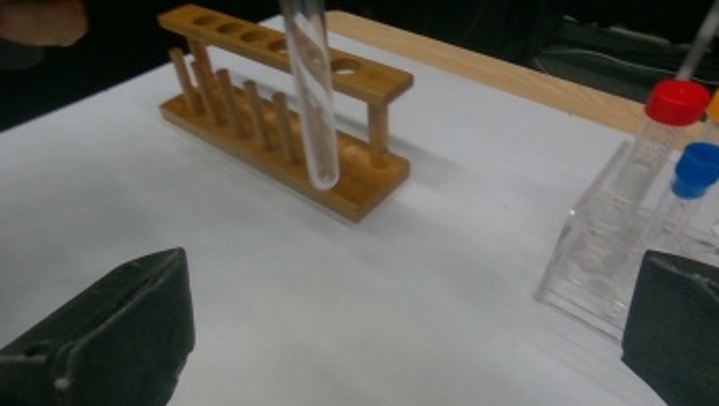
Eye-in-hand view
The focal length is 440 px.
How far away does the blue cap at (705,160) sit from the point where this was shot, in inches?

6.7 in

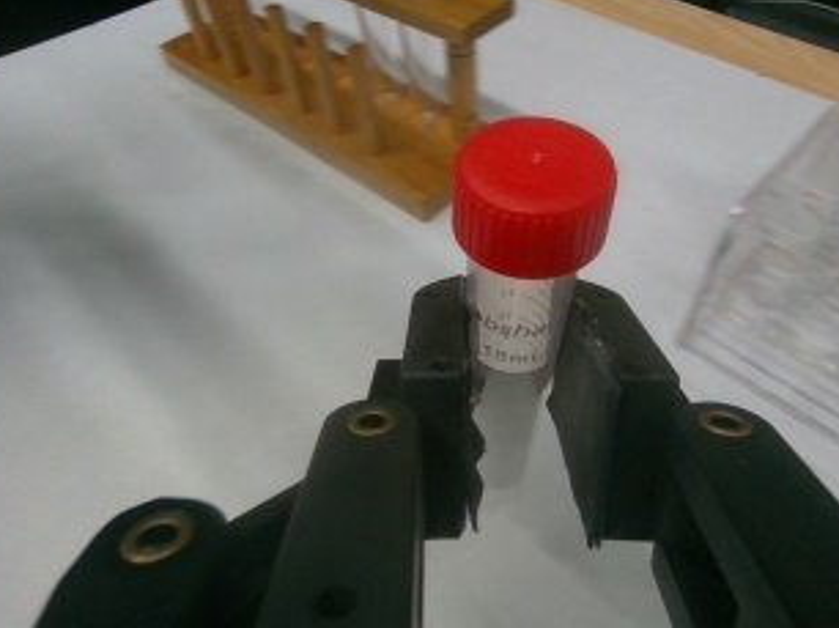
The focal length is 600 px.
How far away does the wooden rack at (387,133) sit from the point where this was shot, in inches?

12.4 in

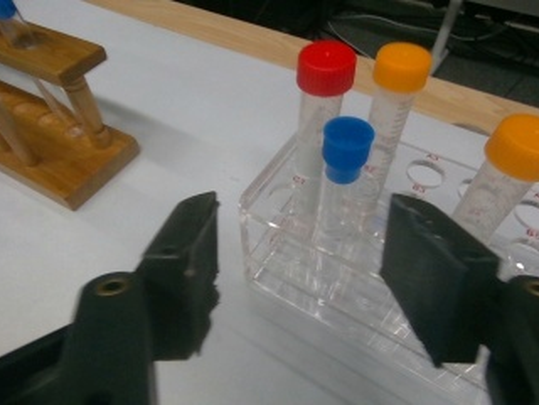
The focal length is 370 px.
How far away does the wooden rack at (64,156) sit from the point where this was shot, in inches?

10.2 in

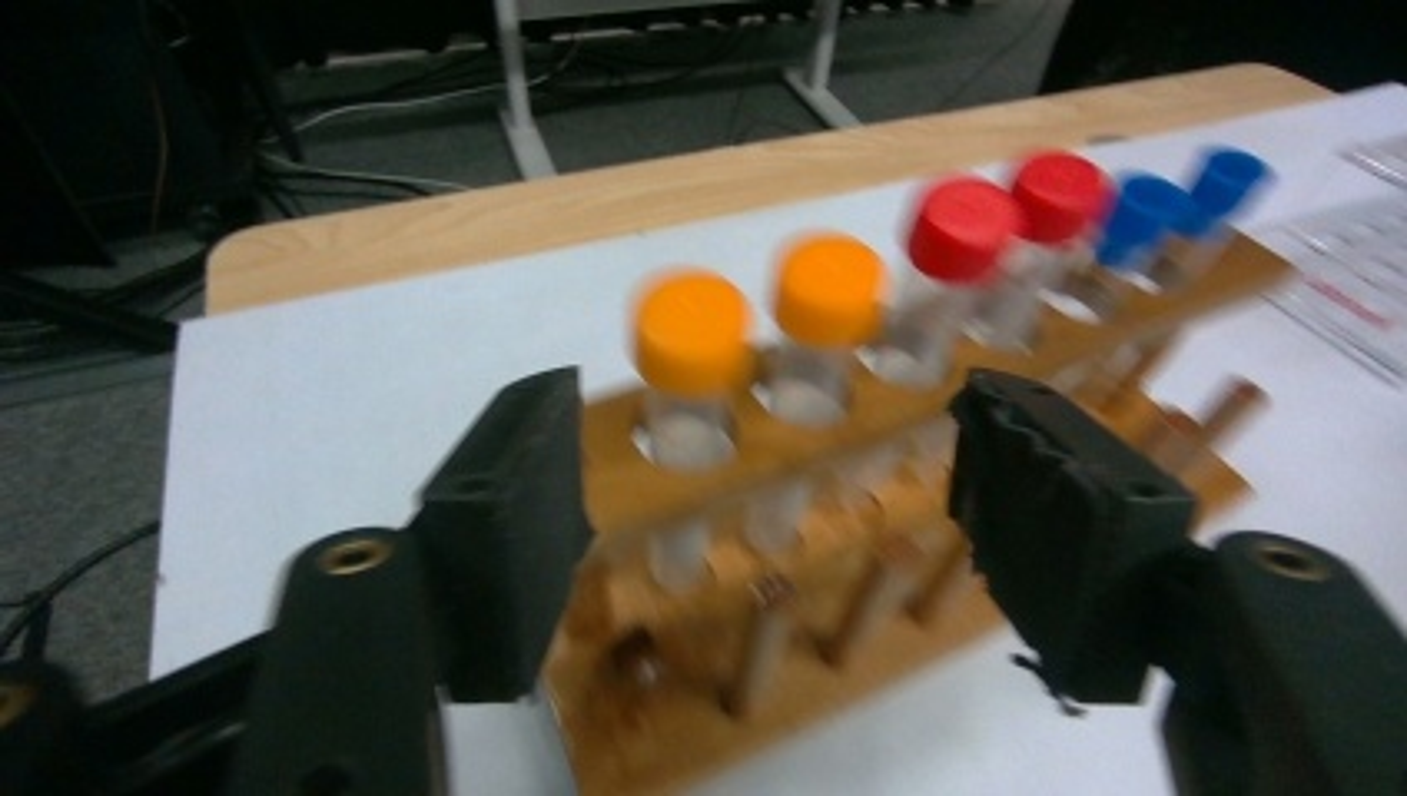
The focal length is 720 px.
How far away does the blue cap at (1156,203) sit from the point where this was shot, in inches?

6.5 in

